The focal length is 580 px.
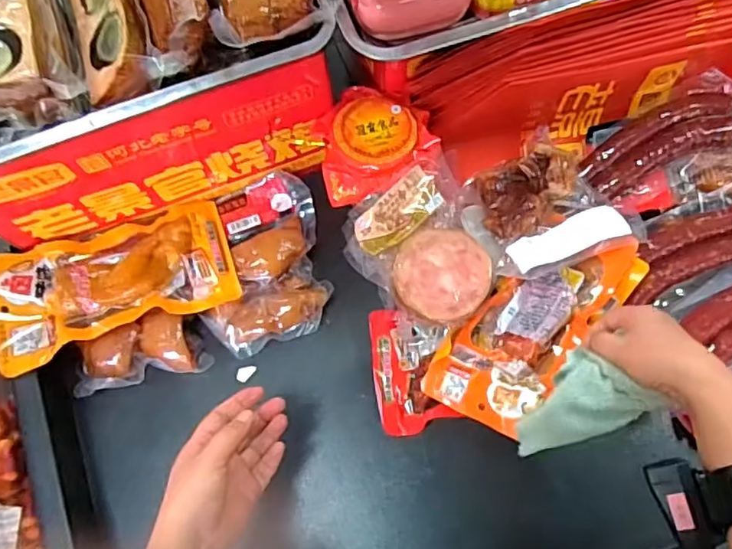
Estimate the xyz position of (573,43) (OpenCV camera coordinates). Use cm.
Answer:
(19.3, -21.4, 51.9)

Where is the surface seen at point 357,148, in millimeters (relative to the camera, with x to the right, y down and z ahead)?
(-5, -121, 562)

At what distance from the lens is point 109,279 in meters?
0.598

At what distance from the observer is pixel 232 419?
1.665 feet

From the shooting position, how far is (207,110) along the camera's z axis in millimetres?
541

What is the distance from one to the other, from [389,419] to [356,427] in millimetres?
39

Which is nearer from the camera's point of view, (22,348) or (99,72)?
(99,72)

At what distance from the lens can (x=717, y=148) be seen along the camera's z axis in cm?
55.8

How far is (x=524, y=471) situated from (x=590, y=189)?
12.05 inches

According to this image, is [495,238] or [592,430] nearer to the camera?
[592,430]

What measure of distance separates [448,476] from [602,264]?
26.6 centimetres

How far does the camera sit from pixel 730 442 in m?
0.363

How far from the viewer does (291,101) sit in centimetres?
55.9

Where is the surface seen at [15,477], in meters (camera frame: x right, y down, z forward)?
(-0.328, 0.193, 0.583)

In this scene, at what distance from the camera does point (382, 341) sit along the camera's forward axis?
60.9cm

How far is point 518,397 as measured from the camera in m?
0.513

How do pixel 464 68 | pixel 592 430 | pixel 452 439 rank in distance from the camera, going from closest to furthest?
1. pixel 592 430
2. pixel 464 68
3. pixel 452 439

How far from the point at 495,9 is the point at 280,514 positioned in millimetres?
516

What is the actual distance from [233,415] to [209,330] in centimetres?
14.3

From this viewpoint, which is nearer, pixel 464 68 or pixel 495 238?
pixel 464 68

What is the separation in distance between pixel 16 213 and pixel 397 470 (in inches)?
17.20

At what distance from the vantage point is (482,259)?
1.846ft

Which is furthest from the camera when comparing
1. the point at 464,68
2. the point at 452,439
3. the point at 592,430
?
the point at 452,439
